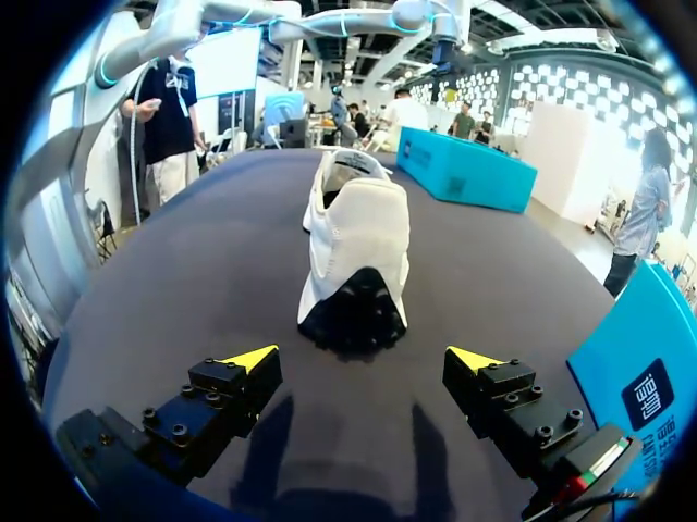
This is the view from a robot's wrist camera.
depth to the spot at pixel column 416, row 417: 13 cm
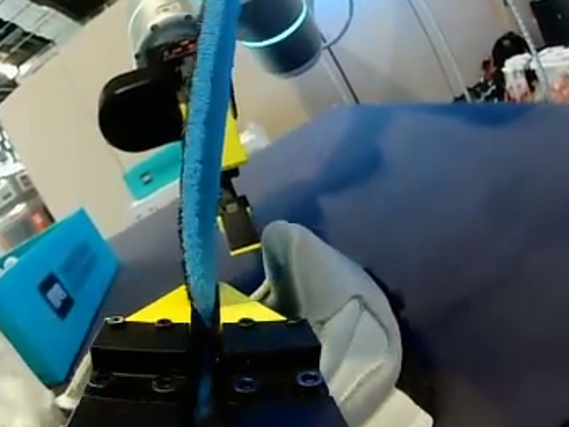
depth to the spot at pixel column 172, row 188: 157 cm
